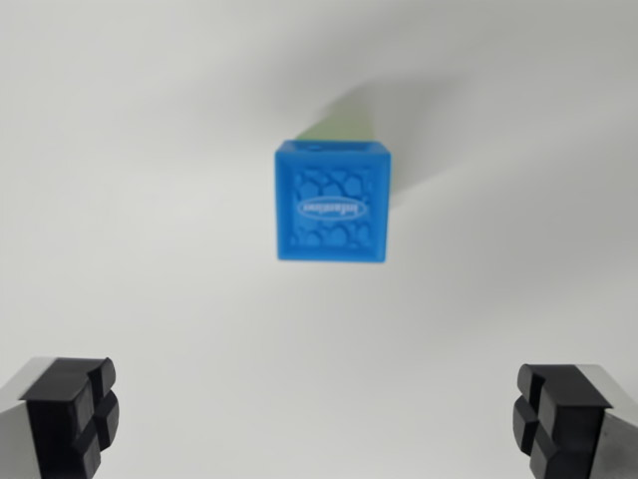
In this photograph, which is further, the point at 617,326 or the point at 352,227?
the point at 617,326

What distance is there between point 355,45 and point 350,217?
13.1cm

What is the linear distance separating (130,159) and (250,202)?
0.083m

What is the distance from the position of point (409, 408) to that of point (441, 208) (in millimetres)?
160

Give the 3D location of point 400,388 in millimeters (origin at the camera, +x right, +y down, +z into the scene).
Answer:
(56, 113, 386)

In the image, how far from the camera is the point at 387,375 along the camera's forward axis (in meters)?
0.383

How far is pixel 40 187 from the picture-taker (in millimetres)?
342

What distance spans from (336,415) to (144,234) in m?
0.199

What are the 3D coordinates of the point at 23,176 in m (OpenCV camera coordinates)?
(-0.203, -0.043, 0.340)

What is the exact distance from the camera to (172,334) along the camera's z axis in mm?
374

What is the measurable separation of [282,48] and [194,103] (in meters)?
0.066

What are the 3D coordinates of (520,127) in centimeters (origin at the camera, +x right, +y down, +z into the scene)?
(12.4, -7.3, 32.5)

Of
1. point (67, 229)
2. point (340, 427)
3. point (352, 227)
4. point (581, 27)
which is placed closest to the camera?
point (352, 227)

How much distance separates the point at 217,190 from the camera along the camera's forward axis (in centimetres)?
34.0

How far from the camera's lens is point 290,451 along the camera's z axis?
405 mm

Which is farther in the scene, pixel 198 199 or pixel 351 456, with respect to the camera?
pixel 351 456

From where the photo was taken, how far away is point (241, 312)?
369mm

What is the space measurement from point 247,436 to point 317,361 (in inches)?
3.44

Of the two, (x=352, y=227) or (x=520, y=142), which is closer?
(x=352, y=227)

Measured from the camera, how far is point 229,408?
39.4cm

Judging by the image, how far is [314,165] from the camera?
0.233 metres

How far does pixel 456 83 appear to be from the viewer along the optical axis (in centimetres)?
31.8

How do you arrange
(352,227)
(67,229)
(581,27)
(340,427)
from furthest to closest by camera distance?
(340,427), (67,229), (581,27), (352,227)
